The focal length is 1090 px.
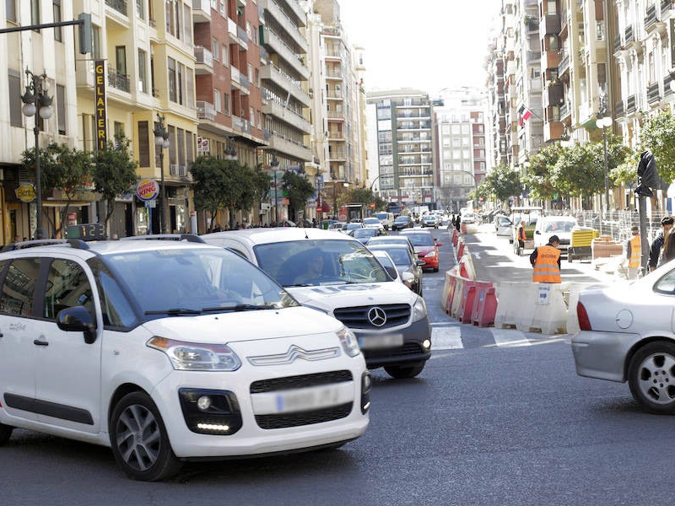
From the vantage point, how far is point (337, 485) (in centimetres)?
705

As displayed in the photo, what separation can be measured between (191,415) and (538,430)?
10.4 ft

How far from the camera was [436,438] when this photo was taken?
864 centimetres

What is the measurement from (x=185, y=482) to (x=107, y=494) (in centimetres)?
54

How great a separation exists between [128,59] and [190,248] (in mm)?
38432

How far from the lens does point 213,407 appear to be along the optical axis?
275 inches

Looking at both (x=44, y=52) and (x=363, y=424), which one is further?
(x=44, y=52)

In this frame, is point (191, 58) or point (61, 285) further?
point (191, 58)

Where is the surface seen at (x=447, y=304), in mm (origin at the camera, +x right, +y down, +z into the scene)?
(2307, 1070, 22853)

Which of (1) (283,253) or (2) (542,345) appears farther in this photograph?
(2) (542,345)

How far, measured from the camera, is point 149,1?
166ft

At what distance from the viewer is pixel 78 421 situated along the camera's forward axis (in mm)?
7872

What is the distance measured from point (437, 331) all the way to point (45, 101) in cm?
1307

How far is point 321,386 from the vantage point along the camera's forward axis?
7250 millimetres

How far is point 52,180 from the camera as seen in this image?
107ft

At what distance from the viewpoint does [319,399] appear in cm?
723

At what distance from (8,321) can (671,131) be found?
35101mm

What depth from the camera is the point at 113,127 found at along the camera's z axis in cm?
4484

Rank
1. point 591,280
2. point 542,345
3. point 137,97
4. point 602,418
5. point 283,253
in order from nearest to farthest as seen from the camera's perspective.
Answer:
point 602,418 → point 283,253 → point 542,345 → point 591,280 → point 137,97

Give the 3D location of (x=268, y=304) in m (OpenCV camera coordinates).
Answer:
(-0.51, 0.38, 8.15)

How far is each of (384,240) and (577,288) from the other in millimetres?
12788

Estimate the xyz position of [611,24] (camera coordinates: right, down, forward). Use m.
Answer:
(16.92, -14.11, 67.44)

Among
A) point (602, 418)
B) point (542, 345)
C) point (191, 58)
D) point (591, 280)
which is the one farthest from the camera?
point (191, 58)
